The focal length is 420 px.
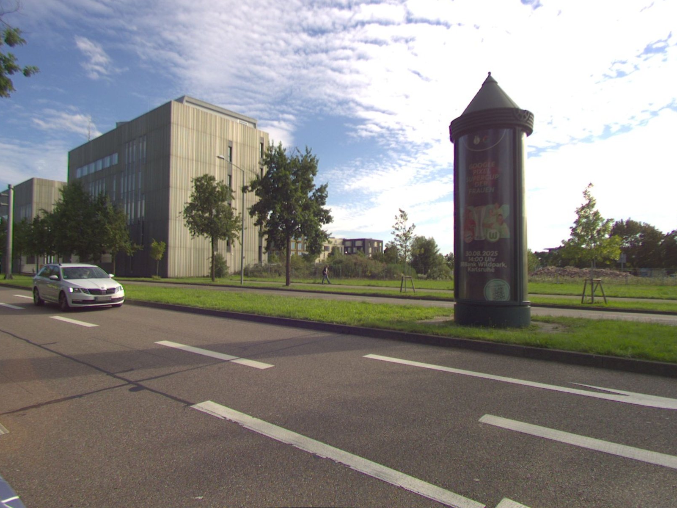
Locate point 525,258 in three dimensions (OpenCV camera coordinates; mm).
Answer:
(3697, 86, 8658)

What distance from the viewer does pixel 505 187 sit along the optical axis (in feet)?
28.7

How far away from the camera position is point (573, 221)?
67.5 ft

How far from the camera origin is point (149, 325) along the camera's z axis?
9.83m

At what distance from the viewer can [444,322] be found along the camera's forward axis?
939cm

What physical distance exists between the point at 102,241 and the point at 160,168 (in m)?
13.2

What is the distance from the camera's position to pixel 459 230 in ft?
30.8

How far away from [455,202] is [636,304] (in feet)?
52.2

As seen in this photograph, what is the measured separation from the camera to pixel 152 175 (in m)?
58.4

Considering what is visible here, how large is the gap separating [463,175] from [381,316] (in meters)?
3.54

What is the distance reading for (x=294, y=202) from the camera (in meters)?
30.0

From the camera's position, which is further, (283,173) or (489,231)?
(283,173)

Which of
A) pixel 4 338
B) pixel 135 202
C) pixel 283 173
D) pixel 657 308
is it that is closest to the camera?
pixel 4 338

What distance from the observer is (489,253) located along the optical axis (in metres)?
8.72

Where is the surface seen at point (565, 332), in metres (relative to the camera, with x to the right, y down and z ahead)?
(3.94, 1.32, 7.65)

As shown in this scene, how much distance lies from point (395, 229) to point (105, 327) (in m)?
18.9

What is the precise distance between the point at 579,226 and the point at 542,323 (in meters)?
12.1

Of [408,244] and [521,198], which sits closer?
[521,198]

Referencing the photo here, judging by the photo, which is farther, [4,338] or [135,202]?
[135,202]

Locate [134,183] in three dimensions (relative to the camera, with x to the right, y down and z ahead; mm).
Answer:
(-30627, -10295, 61522)

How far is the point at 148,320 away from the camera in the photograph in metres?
10.6

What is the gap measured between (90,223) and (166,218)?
10170mm

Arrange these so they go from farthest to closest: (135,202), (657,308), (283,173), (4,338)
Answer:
1. (135,202)
2. (283,173)
3. (657,308)
4. (4,338)
